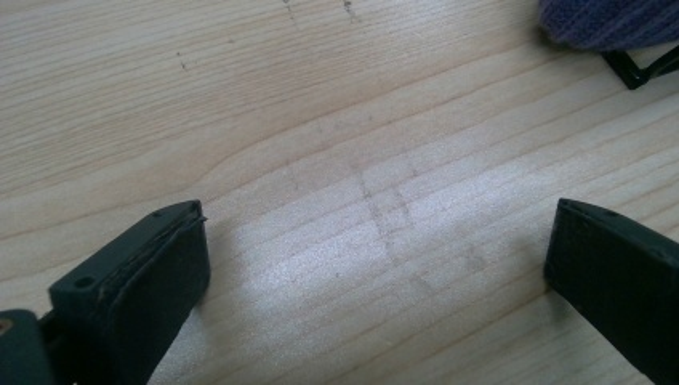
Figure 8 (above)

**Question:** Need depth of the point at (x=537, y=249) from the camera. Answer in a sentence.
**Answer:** Along the camera's viewing axis, the point at (x=537, y=249) is 0.101 m out.

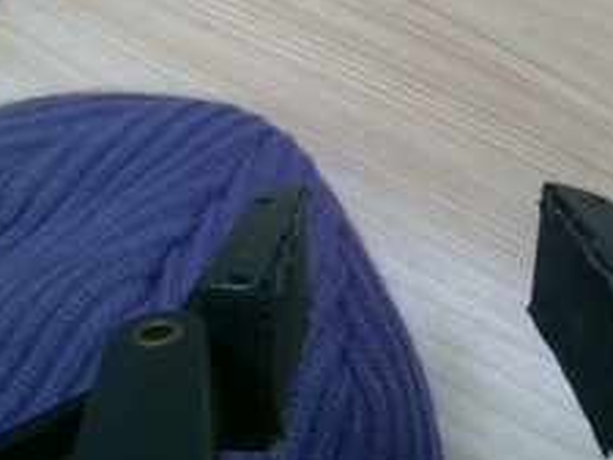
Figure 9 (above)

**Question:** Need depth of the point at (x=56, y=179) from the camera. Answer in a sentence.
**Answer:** The estimated depth of the point at (x=56, y=179) from the camera is 0.181 m.

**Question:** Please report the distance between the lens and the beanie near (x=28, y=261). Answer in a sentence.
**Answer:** The depth at the beanie near (x=28, y=261) is 0.175 m.

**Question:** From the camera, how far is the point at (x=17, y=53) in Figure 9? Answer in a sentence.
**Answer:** From where the picture was taken, the point at (x=17, y=53) in Figure 9 is about 0.205 m away.

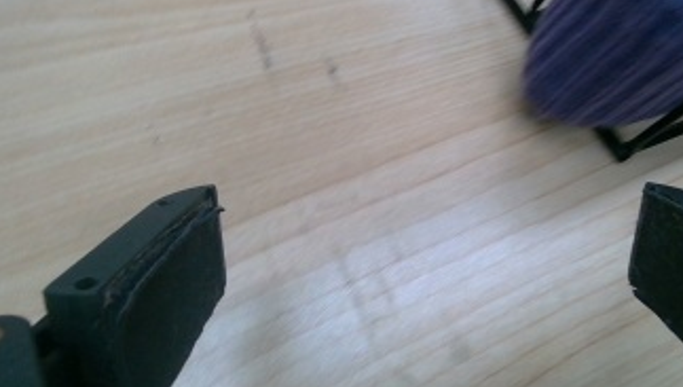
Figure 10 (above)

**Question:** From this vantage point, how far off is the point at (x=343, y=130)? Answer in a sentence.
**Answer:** The range from the camera to the point at (x=343, y=130) is 0.156 m.

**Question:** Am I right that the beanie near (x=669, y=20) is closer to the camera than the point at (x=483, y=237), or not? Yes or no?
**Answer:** yes

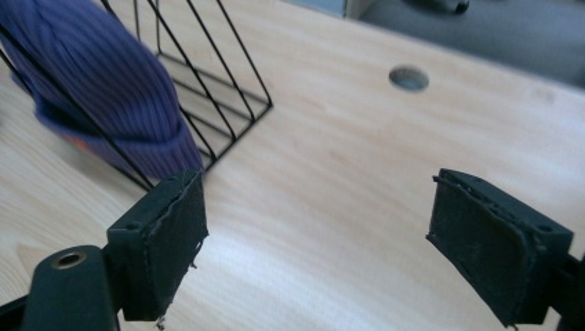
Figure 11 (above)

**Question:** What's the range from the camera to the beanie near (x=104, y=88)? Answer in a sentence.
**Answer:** The camera is separated from the beanie near (x=104, y=88) by 0.203 m.

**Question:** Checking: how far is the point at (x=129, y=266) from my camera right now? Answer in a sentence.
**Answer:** Relative to the camera, the point at (x=129, y=266) sits at a depth of 0.064 m.

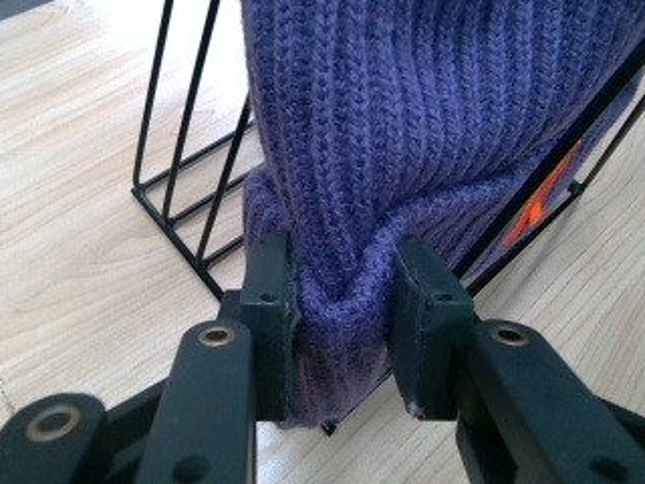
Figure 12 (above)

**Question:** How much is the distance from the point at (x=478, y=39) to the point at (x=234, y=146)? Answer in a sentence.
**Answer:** The actual distance between the point at (x=478, y=39) and the point at (x=234, y=146) is close to 0.111 m.

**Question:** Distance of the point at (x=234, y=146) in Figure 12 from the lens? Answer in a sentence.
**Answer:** The z-distance from the camera to the point at (x=234, y=146) in Figure 12 is 0.174 m.

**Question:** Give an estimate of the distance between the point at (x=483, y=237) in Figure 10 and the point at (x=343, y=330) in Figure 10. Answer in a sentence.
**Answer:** The 3D distance between the point at (x=483, y=237) in Figure 10 and the point at (x=343, y=330) in Figure 10 comes to 0.050 m.

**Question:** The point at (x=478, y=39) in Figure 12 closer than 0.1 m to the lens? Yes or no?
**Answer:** yes

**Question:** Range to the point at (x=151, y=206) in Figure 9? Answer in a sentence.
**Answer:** The distance between the lens and the point at (x=151, y=206) in Figure 9 is 0.176 m.

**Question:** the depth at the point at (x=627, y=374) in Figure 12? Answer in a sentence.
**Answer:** The point at (x=627, y=374) in Figure 12 lies at roughly 0.198 m from the camera.

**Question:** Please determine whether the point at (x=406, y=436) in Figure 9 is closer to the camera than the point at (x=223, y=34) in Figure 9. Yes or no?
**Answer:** yes

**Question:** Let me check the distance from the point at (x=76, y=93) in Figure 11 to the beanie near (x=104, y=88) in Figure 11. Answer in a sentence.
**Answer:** The actual distance between the point at (x=76, y=93) in Figure 11 and the beanie near (x=104, y=88) in Figure 11 is close to 0.020 m.

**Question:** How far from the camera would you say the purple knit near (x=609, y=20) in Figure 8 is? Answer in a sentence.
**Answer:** The purple knit near (x=609, y=20) in Figure 8 is at a depth of 0.101 m.

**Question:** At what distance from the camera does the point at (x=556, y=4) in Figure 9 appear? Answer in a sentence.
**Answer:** The depth at the point at (x=556, y=4) in Figure 9 is 0.191 m.

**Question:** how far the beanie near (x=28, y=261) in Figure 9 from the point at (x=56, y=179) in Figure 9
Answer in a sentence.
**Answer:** The 3D distance between the beanie near (x=28, y=261) in Figure 9 and the point at (x=56, y=179) in Figure 9 comes to 0.024 m.

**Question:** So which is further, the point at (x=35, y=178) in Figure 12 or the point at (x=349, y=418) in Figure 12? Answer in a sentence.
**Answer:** In terms of distance to the camera, between the point at (x=35, y=178) in Figure 12 and the point at (x=349, y=418) in Figure 12 the larger belongs to the point at (x=35, y=178) in Figure 12.

